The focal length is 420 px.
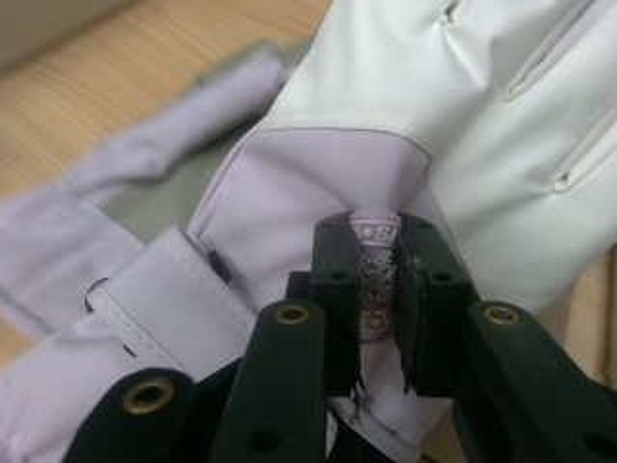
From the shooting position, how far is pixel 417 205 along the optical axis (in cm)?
11.8

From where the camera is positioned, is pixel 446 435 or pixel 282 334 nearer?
pixel 282 334

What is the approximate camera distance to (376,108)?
0.351 ft

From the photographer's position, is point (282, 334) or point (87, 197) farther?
point (87, 197)

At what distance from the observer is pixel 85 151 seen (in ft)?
0.94

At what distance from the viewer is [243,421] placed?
0.164 ft

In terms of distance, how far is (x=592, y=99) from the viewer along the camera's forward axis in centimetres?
11.1

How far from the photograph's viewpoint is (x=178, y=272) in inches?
4.07

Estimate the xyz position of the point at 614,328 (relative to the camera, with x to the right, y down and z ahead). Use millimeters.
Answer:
(138, 44, 181)

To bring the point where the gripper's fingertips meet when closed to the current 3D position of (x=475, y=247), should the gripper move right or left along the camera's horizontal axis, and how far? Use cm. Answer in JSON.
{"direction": "right", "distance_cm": 3.5}

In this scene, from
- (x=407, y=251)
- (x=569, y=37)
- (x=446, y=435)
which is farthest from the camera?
(x=446, y=435)

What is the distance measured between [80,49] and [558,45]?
36.5 cm

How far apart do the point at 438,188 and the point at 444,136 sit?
15 millimetres

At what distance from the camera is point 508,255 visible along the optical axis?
0.411ft

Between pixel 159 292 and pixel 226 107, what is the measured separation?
16.0 cm

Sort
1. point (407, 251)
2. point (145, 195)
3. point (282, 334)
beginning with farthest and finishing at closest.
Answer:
point (145, 195) > point (407, 251) > point (282, 334)

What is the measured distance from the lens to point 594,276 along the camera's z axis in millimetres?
201

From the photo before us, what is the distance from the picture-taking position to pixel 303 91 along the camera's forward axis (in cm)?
12.2

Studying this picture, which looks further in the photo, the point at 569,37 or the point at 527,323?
the point at 569,37

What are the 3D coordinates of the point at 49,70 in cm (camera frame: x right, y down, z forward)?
(-20.5, -12.8, 34.1)

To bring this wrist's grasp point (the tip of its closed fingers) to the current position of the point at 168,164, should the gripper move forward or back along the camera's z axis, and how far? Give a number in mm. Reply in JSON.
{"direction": "forward", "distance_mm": 117}

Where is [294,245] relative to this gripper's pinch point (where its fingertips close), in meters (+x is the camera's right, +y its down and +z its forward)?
(-0.019, -0.004, 0.011)

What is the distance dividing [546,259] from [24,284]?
0.21 meters

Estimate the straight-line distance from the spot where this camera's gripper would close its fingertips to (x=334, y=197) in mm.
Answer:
20

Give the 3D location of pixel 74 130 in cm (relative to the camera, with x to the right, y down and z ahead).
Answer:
(-16.4, -7.1, 30.1)

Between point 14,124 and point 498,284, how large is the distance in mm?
339

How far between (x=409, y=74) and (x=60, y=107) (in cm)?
29.7
